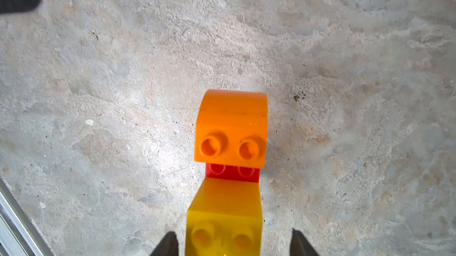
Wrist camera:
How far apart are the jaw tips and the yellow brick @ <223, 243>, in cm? About 0.4cm
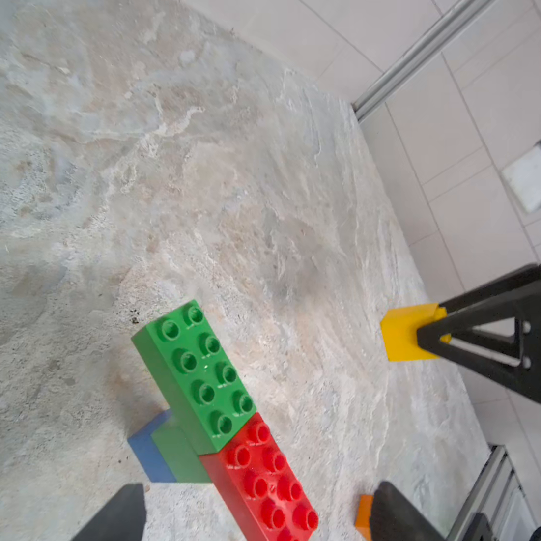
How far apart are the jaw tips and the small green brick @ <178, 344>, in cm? About 7.3cm
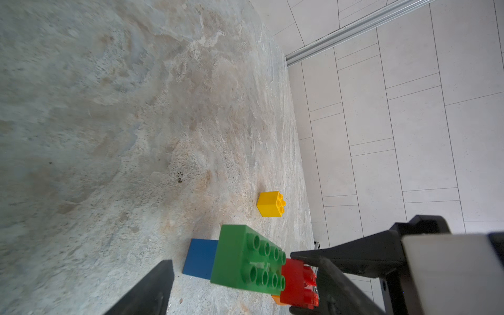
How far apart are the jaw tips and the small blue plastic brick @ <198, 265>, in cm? About 8.4cm
